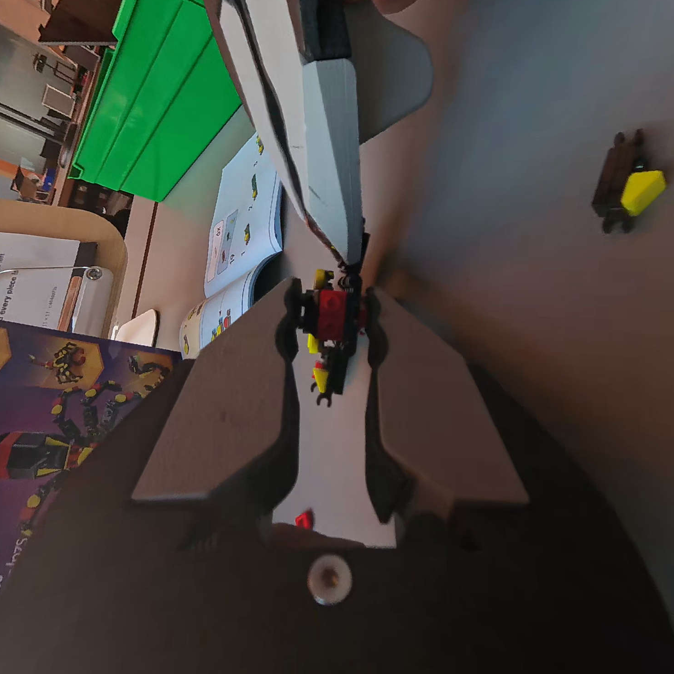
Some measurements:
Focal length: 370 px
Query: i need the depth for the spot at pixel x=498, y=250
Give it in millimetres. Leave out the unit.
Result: 124
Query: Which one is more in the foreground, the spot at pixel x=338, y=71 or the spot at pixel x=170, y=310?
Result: spot at pixel x=338, y=71
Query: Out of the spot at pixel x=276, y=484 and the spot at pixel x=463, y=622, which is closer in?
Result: spot at pixel x=463, y=622
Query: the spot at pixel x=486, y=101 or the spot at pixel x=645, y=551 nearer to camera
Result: spot at pixel x=645, y=551
